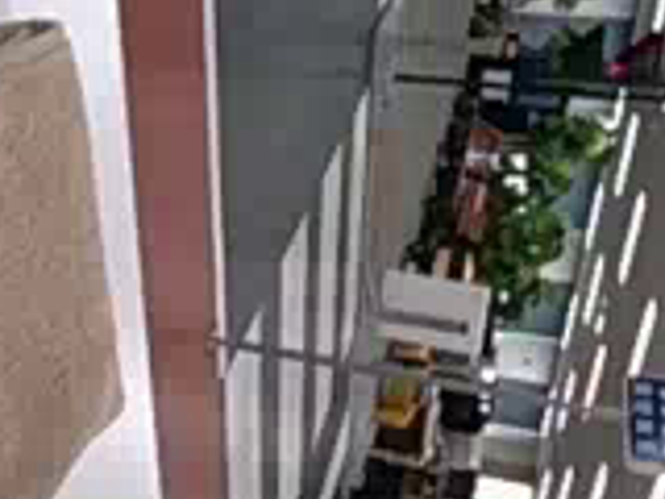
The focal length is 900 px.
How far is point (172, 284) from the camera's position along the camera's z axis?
3.093m

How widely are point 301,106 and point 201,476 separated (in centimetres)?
202.4

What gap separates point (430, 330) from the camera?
812.3cm

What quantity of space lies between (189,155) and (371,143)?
4233mm

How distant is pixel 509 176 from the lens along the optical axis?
13.255 meters

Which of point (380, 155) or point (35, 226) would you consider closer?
point (35, 226)

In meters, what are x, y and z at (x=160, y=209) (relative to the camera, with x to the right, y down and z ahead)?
(-0.561, -0.128, 2.870)

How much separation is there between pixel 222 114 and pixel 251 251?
893mm

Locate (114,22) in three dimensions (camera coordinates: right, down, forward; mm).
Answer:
(-117, -121, 474)

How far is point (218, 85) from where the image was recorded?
3.343 m

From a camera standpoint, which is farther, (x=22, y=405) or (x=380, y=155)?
(x=380, y=155)

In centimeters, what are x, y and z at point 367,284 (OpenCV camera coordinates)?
(26.7, 31.6, 808.4)

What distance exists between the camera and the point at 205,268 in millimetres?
3483

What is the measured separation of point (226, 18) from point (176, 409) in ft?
4.808

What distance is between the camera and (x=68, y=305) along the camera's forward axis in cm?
33.9

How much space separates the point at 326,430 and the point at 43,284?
6.903m

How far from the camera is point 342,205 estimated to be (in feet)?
20.935

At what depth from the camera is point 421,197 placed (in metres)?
11.334

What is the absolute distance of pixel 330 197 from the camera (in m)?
5.948

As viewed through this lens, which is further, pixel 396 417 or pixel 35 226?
pixel 396 417

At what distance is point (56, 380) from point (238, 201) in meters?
3.508
